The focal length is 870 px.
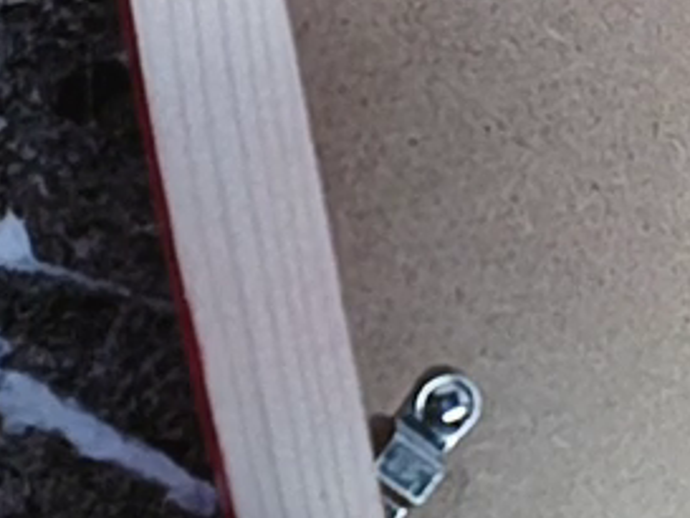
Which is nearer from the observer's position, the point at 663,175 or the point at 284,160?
the point at 284,160

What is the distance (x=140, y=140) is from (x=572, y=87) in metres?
0.053

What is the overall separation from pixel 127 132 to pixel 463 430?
5.4 centimetres

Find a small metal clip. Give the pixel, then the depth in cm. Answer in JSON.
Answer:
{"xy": [428, 433], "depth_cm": 10.2}

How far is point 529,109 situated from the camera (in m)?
0.104

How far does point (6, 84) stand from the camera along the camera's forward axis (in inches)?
3.73

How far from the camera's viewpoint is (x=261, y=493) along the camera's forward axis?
0.280 ft

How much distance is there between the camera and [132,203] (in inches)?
3.94

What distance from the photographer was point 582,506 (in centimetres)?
10.9

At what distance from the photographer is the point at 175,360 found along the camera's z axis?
10.3 centimetres

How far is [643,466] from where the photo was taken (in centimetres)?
11.1

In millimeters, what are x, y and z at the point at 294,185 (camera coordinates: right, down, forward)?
(-5, -7, 88)

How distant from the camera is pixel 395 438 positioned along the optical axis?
0.100m

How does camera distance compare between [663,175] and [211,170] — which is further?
[663,175]

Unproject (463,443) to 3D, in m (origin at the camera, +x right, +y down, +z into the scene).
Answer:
(0.015, 0.023, 0.104)

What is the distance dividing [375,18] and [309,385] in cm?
4.3

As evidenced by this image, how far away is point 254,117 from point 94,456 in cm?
4.6
